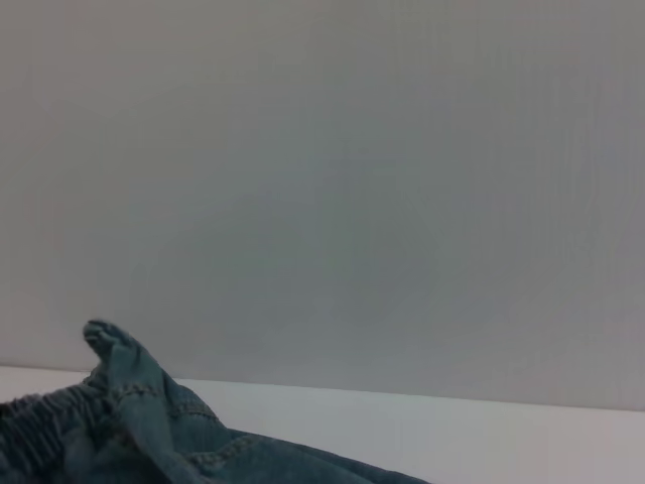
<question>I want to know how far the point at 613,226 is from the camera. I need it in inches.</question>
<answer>roughly 14.5 in</answer>
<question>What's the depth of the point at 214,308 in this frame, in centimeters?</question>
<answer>roughly 47.6 cm</answer>
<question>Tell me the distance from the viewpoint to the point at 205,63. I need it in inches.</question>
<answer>roughly 15.3 in</answer>
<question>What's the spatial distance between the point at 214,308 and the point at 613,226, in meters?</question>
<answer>roughly 0.287 m</answer>
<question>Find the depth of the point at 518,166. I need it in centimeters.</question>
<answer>roughly 36.6 cm</answer>
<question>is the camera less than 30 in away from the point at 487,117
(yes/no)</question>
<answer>yes</answer>
